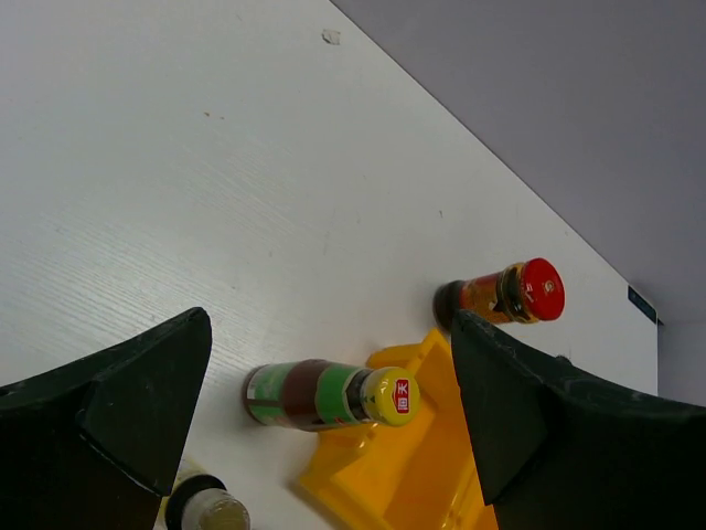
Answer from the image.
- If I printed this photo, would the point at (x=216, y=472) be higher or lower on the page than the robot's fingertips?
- The point at (x=216, y=472) is lower in the photo.
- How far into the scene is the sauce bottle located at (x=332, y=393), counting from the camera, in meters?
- It's roughly 0.273 m from the lens.
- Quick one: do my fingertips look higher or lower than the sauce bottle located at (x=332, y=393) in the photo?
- In the photo, the fingertips appear higher than the sauce bottle located at (x=332, y=393).
